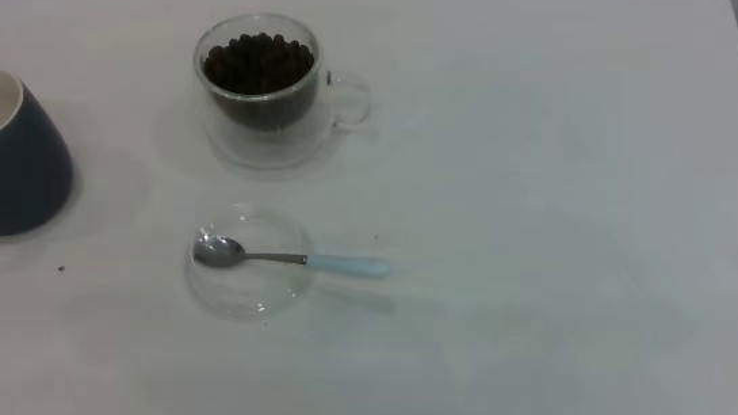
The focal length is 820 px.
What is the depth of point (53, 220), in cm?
58.2
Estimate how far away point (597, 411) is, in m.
0.513
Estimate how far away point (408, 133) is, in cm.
63.5
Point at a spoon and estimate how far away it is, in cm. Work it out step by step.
Position in the image: (218, 251)
Endpoints: (193, 250), (387, 261)
Size in pixels = √((387 − 193)² + (261 − 250)²) = 194 px
Physical size ≈ 13.1 cm
Distance = focal length × physical size ÷ size in pixels = 820 × 13.1 ÷ 194 = 55.4 cm
